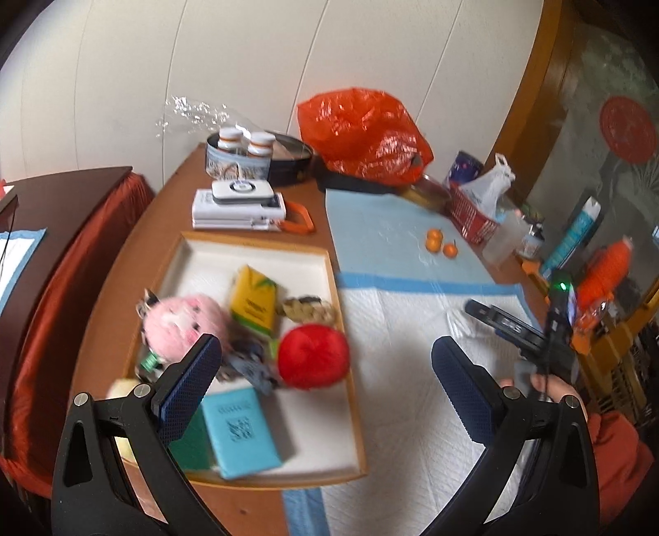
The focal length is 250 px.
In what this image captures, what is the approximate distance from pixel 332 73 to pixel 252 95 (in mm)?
234

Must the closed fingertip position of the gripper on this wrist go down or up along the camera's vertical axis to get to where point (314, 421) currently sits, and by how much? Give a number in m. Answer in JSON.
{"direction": "down", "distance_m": 0.110}

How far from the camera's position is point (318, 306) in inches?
10.38

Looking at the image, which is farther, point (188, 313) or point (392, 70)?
point (392, 70)

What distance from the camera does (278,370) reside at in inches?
8.67

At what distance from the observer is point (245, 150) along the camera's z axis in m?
0.476

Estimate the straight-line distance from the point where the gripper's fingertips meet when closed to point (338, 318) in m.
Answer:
0.152

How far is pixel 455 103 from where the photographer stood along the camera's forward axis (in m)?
0.656

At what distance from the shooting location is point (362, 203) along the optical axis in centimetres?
55.1

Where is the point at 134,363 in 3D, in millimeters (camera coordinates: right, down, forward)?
(-178, 87, 175)

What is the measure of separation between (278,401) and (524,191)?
1.213m

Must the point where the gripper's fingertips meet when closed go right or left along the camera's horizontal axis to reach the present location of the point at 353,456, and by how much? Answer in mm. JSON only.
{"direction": "right", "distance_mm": 25}

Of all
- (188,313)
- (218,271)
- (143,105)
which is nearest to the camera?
(188,313)

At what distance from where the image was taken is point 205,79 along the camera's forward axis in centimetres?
50.3

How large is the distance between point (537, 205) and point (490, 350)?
1.068 meters

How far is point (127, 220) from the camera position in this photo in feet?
1.824

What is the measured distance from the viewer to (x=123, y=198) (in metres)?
0.526

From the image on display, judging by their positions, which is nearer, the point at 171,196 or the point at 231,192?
the point at 231,192

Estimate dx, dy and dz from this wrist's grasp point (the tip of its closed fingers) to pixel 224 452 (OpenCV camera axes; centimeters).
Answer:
(-7.8, 10.5, 1.5)

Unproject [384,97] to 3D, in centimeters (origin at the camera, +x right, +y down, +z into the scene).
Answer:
(13.1, -39.1, 47.2)

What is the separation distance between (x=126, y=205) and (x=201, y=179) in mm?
311

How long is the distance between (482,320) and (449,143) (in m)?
0.784

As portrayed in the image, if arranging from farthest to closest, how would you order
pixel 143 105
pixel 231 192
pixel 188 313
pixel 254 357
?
pixel 143 105
pixel 231 192
pixel 254 357
pixel 188 313

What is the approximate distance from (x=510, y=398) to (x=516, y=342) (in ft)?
0.663

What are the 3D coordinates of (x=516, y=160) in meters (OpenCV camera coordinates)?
(0.744, -0.430, 0.720)

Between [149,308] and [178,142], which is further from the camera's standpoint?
[178,142]

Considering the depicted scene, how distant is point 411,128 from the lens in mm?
498
